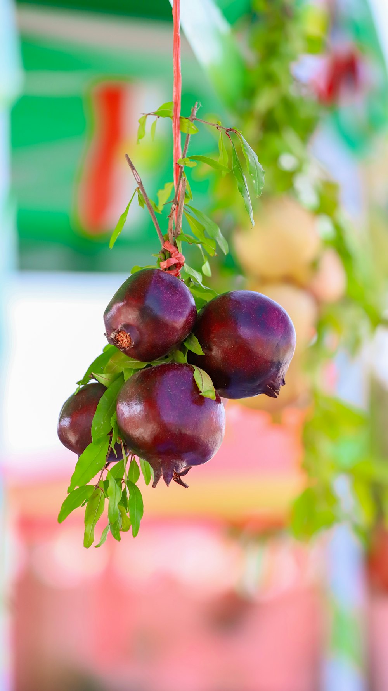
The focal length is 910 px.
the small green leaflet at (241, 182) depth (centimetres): 69.5
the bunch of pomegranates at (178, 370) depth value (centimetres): 64.7
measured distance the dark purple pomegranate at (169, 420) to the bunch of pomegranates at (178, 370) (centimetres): 3.8
